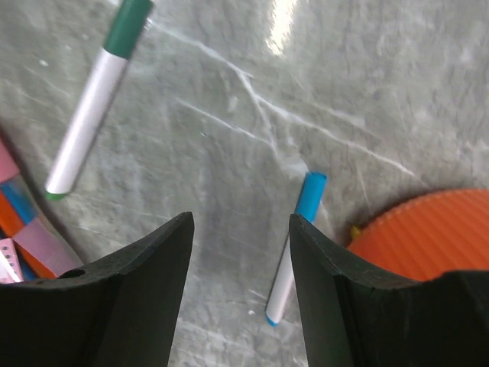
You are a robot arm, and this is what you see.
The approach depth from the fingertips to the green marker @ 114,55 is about 58 mm.
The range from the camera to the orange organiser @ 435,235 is 150 mm.
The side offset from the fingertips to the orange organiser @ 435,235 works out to 99 mm right.
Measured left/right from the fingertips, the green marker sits 61 mm left.
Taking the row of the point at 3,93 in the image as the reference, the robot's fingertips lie below it.
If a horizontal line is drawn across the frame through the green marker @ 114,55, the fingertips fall below it.
